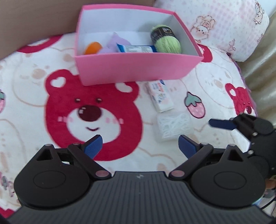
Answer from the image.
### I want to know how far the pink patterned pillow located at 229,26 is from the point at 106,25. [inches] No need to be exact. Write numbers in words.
twenty inches

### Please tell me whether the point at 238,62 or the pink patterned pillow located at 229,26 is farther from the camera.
the point at 238,62

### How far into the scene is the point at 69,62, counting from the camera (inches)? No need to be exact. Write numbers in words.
twelve inches

